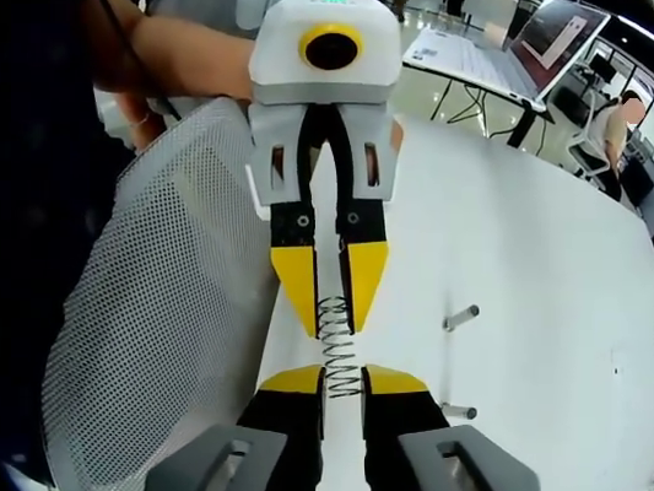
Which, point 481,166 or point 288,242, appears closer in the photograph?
point 288,242

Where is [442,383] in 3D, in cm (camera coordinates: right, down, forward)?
(11.9, 14.3, 22.3)

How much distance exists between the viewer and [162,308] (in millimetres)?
181

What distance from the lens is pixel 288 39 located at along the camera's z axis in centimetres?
8.4

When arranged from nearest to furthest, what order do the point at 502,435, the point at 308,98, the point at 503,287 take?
the point at 308,98, the point at 502,435, the point at 503,287

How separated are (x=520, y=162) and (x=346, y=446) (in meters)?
0.589

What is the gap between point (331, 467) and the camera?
181 mm

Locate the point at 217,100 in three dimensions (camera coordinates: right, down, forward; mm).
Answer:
(-99, -131, 192)

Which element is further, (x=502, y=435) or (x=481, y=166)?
(x=481, y=166)

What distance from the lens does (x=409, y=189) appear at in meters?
0.355

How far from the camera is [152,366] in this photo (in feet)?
0.527

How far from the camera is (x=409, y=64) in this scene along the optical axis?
339mm

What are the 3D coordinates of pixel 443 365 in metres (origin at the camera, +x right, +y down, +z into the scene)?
(0.123, 0.126, 0.234)

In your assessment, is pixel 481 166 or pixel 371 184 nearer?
pixel 371 184

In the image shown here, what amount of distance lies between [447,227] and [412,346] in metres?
0.168

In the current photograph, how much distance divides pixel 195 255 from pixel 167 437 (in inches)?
6.77

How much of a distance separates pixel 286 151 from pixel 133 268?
0.473 feet

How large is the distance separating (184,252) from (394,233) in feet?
0.780

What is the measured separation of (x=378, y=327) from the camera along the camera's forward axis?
256 millimetres

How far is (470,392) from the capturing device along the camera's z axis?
21.6cm

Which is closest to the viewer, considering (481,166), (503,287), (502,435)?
(502,435)

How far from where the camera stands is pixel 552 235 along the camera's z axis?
32.7cm

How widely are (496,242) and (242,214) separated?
1.102 feet
